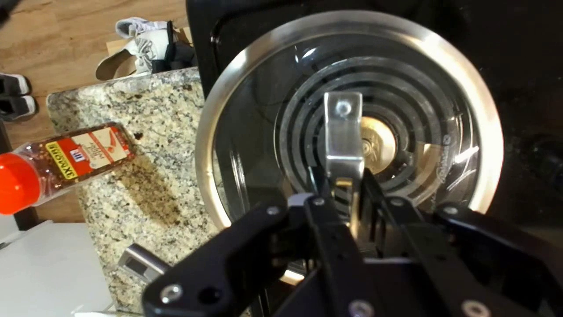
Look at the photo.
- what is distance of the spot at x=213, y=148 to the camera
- Roughly 20.7 cm.
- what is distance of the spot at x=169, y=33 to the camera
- Around 74.7 cm.
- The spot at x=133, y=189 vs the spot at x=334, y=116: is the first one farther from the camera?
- yes
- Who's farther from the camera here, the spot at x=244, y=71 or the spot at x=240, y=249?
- The spot at x=244, y=71 is more distant.
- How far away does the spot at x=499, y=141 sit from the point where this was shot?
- It's roughly 17.3 cm from the lens.
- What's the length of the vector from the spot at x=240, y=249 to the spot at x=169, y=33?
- About 76.4 cm apart.
